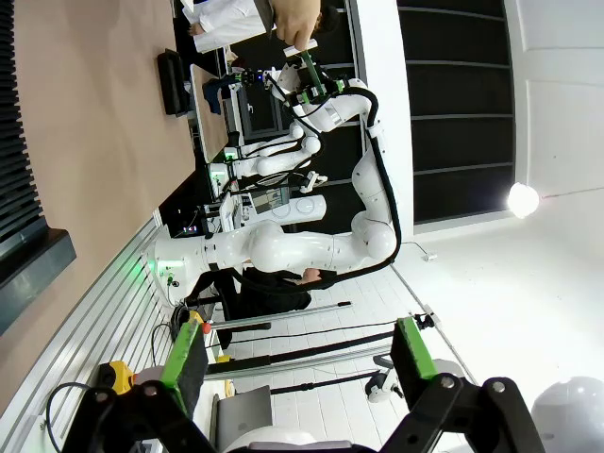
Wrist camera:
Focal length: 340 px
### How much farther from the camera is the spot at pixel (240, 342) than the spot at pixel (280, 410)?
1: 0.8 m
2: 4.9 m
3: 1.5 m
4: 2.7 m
1: 0.8 m

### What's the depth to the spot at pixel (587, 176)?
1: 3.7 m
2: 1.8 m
1: 3.7 m

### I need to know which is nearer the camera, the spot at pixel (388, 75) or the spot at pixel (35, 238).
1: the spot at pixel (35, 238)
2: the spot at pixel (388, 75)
1: the spot at pixel (35, 238)

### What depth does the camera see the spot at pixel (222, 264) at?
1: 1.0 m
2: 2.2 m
1: 1.0 m

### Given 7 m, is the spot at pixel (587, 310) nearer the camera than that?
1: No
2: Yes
2: Yes

